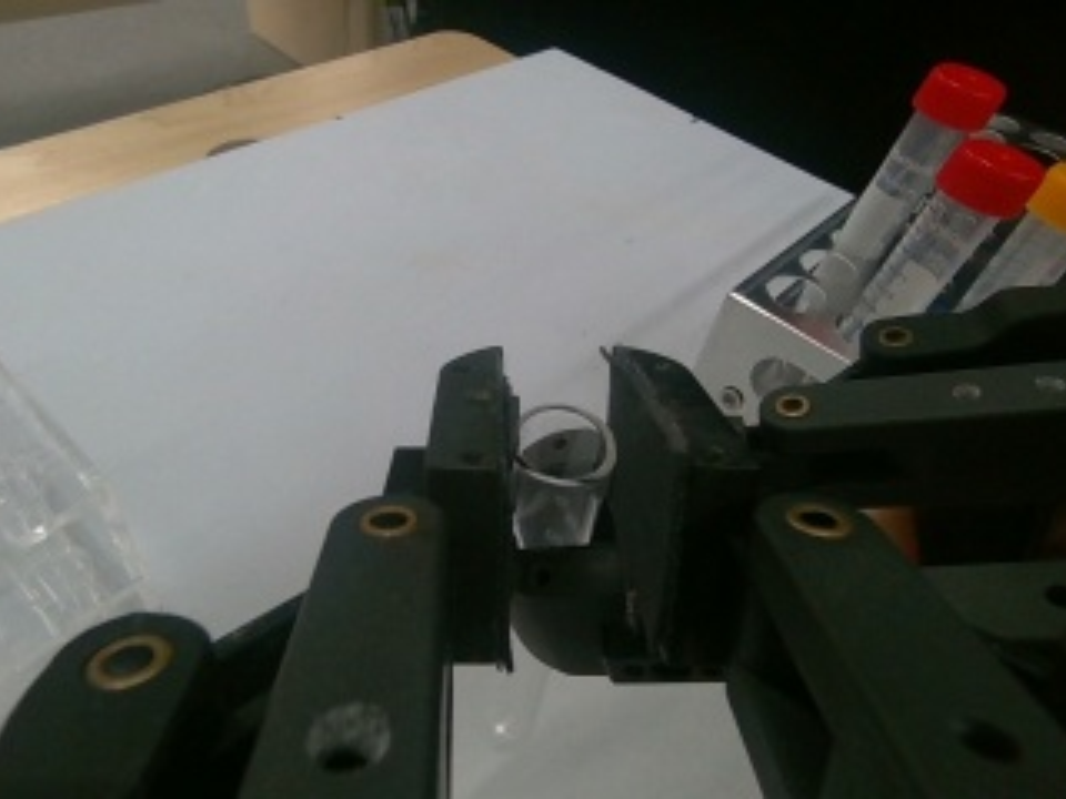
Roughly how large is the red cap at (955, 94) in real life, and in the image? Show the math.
Physical size ≈ 2.0 cm
Opposite edges: (927, 80), (992, 113)
Size in pixels = √((992 - 927)² + (113 - 80)²) = 73 px
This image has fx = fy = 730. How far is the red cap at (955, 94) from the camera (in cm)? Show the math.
Distance from the camera = focal length × physical size / size in pixels = 730 × 2.0 / 73 = 20.0 cm
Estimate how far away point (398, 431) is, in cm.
26.8
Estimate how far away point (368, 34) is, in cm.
171.1
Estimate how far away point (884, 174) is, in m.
0.231
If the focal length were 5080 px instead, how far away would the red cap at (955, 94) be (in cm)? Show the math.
Distance from the camera = focal length × physical size / size in pixels = 5080 × 2.0 / 73 = 139.2 cm
